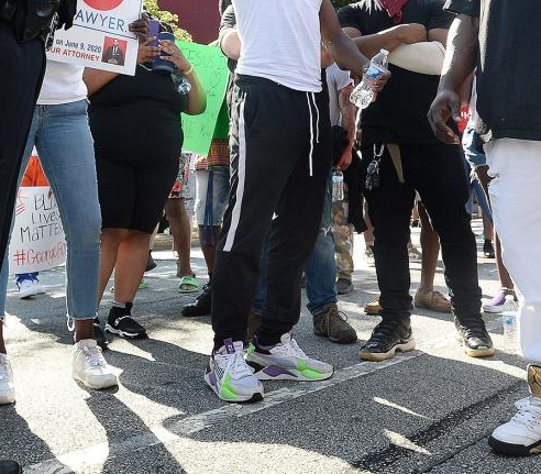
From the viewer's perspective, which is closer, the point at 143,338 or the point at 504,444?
the point at 504,444

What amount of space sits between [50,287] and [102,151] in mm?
2346

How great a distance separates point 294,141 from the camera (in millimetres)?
3612

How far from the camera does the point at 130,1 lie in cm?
453

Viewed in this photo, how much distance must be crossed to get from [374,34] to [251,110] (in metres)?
1.45

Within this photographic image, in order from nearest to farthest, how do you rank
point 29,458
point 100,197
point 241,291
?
1. point 29,458
2. point 241,291
3. point 100,197

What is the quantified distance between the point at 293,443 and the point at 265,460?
189 millimetres

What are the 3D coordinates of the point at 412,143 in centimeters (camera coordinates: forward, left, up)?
(447, -76, 50)

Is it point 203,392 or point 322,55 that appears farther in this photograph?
point 322,55

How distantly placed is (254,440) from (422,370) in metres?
1.26

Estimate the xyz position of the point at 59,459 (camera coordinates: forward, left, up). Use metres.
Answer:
(2.66, 0.66, -0.69)

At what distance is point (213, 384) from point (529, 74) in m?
1.71

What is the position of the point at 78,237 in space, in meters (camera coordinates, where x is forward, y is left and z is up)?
(3.58, 0.83, 0.00)

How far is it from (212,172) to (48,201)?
150 cm

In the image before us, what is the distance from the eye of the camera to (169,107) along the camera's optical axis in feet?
15.9

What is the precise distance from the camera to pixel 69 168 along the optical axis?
349 cm

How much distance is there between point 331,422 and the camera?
3.08 m

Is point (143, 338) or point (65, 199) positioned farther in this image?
point (143, 338)

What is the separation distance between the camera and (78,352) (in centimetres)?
359

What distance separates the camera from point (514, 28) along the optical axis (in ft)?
9.37

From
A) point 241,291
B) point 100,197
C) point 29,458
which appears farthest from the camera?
point 100,197

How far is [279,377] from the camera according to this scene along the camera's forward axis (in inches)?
147

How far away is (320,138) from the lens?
12.6 feet
